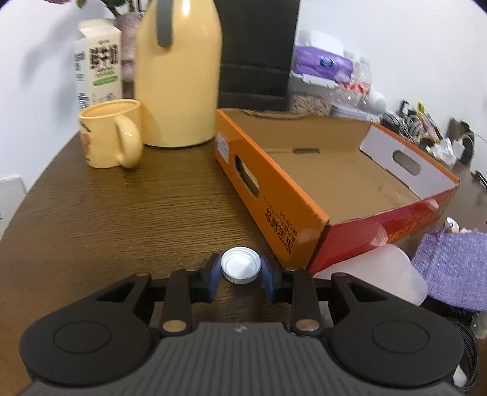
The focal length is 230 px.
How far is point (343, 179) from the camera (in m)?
0.318
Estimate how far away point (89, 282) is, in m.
0.144
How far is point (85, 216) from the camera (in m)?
0.199
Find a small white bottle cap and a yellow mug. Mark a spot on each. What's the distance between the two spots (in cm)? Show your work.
Small white bottle cap: pixel (241, 265), depth ≈ 14.2 cm
Yellow mug: pixel (110, 137), depth ≈ 24.5 cm
Offset across the image ≈ 20.6 cm
Depth offset = 24.5 − 14.2 = 10.3 cm
Distance = √(offset across the image² + depth offset²) = √(20.6² + 10.3²) = 23.0 cm
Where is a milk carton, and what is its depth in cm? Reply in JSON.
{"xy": [98, 60], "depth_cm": 27.0}
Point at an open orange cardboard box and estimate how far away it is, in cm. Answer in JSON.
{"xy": [304, 171], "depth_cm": 31.9}
